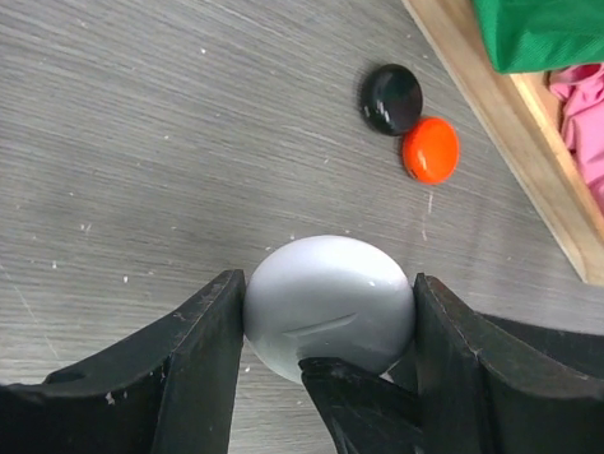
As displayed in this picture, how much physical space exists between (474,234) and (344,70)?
0.607ft

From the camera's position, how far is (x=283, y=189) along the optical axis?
0.314 m

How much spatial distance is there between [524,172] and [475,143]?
0.062 m

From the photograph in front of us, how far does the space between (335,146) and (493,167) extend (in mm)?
175

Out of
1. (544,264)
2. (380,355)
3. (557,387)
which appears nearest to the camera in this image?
(557,387)

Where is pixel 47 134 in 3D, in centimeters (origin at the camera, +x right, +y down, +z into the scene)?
(-12.0, -4.4, 24.2)

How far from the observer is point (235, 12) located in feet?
0.946

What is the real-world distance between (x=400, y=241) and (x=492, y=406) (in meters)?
0.304

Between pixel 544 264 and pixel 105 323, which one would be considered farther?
pixel 544 264

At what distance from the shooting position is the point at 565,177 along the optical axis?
412mm

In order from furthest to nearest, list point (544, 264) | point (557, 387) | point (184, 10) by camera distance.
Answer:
point (544, 264)
point (184, 10)
point (557, 387)

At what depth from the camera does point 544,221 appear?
1.575 feet

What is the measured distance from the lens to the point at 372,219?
35.7cm

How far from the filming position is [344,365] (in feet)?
0.440

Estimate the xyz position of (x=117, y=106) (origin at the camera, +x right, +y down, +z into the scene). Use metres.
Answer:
(-0.093, -0.061, 0.258)

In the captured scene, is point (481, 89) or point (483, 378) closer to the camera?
point (483, 378)

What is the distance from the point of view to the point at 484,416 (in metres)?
0.077

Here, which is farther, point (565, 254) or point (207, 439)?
point (565, 254)

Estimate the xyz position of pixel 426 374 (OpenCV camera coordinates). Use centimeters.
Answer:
(3.1, 3.6, 12.1)

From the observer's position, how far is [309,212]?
326mm

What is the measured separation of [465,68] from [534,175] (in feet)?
0.412

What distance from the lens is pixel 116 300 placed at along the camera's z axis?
0.866ft

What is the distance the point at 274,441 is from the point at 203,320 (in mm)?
248
